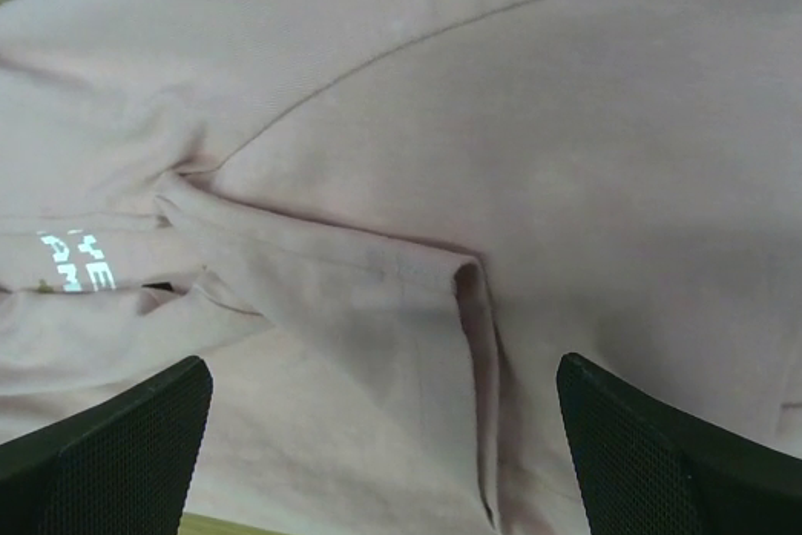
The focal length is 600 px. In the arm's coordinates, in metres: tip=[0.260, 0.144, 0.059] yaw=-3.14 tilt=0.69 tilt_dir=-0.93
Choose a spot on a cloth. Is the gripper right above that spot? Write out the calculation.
Cloth: at (419, 158)
Going straight down, the gripper lands at: (447, 309)
Error right in the image ≈ -0.010 m
Error up in the image ≈ 0.045 m
Image right, in the arm's axes = (cos(yaw), sin(yaw)) = (cos(-3.14), sin(-3.14)) = (-1.000, -0.002)
Image up, in the arm's axes = (-sin(yaw), cos(yaw)) = (0.002, -1.000)
Move = error right × image right + error up × image up = -0.010 × (-1.000, -0.002) + 0.045 × (0.002, -1.000) = (0.010, -0.045) m
New position = tip + move = (0.260, 0.144) + (0.010, -0.045) = (0.270, 0.099) m
Distance to move = √(0.010² + (-0.045)²) = 0.046 m
Lined up (within 0.02 m)? 0.046 ≥ 0.02, so no
